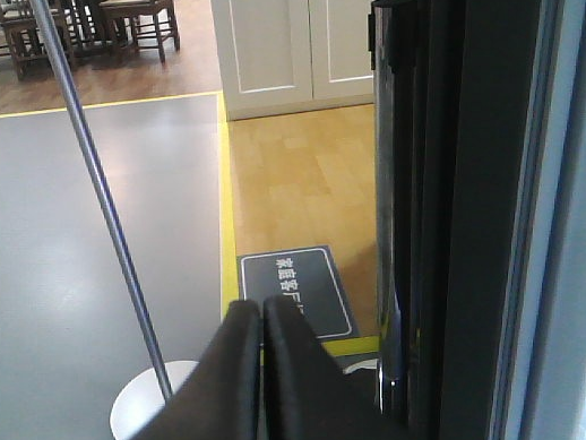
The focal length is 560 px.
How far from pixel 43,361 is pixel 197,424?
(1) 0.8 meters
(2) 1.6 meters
2
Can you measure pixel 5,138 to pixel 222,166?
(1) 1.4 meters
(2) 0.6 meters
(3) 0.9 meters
1
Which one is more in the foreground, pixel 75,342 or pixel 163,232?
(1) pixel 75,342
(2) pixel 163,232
1
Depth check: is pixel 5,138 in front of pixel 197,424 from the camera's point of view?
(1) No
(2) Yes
1
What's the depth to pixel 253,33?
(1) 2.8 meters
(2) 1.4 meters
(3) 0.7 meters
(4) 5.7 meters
1
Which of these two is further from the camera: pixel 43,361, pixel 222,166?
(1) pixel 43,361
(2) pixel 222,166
2
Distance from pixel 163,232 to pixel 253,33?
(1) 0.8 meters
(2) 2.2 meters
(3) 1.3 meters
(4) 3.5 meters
3
